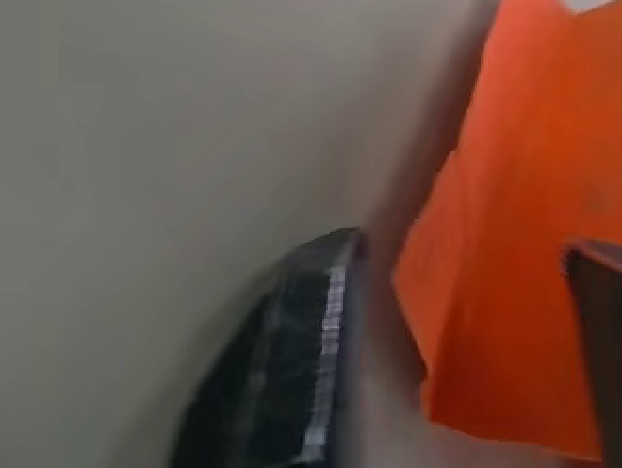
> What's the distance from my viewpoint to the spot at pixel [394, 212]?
Around 11.5 centimetres.
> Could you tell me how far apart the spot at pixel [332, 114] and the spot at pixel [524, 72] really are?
Around 4.7 centimetres.
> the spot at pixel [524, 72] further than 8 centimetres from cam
Yes
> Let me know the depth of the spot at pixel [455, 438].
About 12.2 centimetres from the camera.
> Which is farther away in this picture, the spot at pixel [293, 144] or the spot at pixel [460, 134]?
The spot at pixel [460, 134], by depth.
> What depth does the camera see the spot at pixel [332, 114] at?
10.7 centimetres or so.
